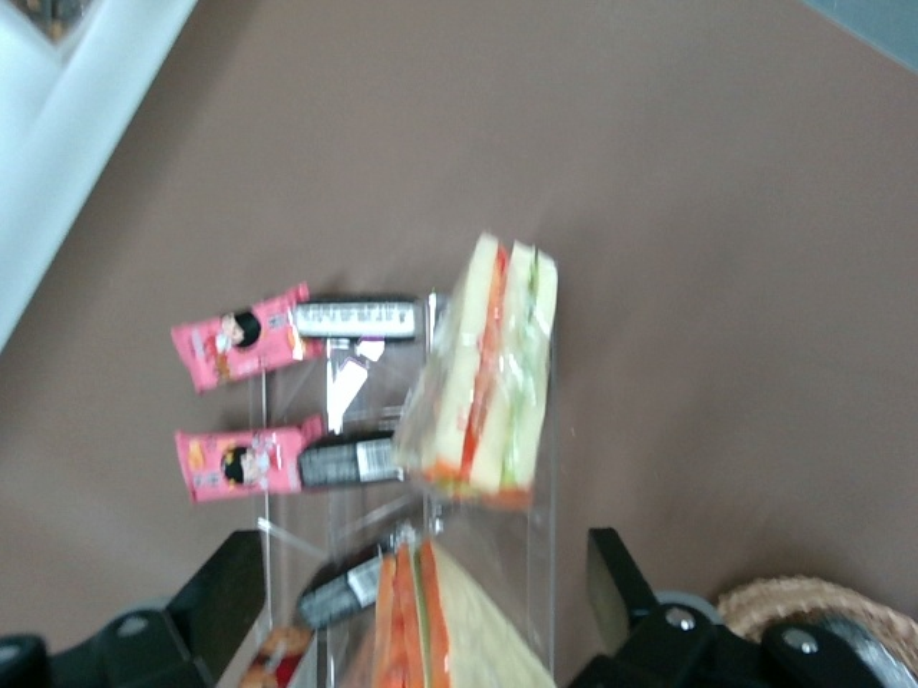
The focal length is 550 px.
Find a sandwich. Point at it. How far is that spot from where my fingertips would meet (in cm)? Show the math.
Where the fingertips would meet: at (430, 534), depth ≈ 15.5 cm
Sandwich: at (469, 429), depth ≈ 23.1 cm
Forward = object depth - fingertip depth = 23.1 - 15.5 = 7.6 cm
Right of the fingertips ≈ 1.2 cm
Down from the fingertips ≈ -1.8 cm
Straight-line distance = sqrt(forward^2 + right^2 + down^2) = sqrt(7.6^2 + 1.2^2 + (-1.8)^2) = 7.9 cm
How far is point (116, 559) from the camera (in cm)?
50.6
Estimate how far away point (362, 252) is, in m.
0.479
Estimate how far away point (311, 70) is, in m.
0.473
